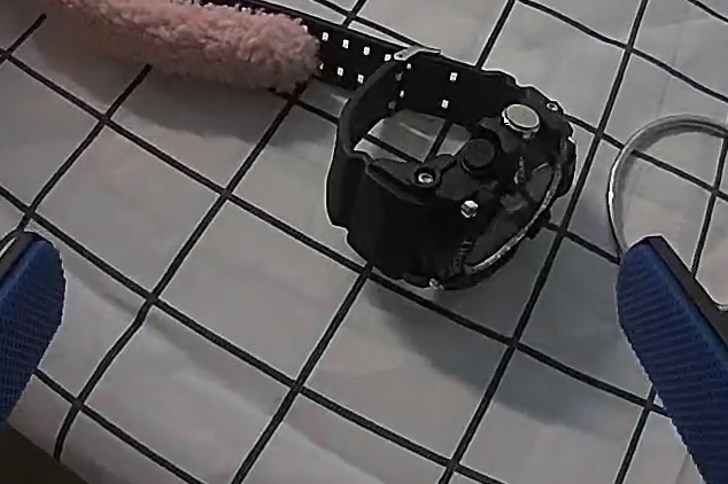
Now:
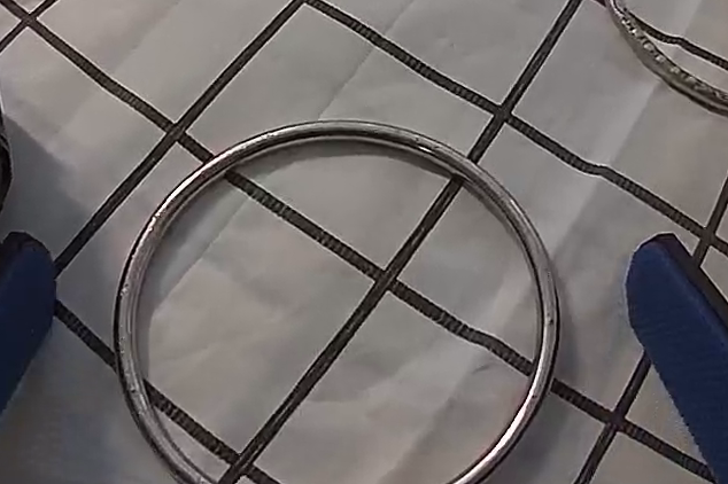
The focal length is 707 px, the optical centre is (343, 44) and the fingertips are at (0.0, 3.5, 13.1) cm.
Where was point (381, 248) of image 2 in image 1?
[708, 176]
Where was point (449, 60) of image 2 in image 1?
[705, 79]
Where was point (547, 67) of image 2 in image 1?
out of view
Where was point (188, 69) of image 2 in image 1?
[589, 97]
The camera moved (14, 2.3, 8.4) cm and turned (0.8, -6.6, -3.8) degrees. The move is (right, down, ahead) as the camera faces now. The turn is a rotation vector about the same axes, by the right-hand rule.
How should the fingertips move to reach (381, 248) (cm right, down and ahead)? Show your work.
Match in image 1: (708, 176)
Lens distortion: too large to triangulate
Estimated depth ≈ 11.6 cm
Right of the camera ≈ 0.6 cm
Down from the camera ≈ 3.5 cm
From the fingertips = (right, down, depth) − fingertips = (0.6, 3.5, 11.6) − (0.0, 3.5, 13.1) = (0.6, 0.0, -1.5) cm
Between the fingers? yes
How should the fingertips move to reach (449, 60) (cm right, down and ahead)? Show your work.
Match in image 1: (705, 79)
Lens distortion: too large to triangulate
Estimated depth ≈ 13.9 cm
Right of the camera = (x − centre x) × depth / focal length = (449 − 343) × 13.9 / 707 = 2.1 cm
Down from the camera = (y − centre y) × depth / focal length = (60 − 44) × 13.9 / 707 = 0.3 cm
From the fingertips = (right, down, depth) − fingertips = (2.1, 0.3, 13.9) − (0.0, 3.5, 13.1) = (2.1, -3.2, 0.8) cm
Between the fingers? no
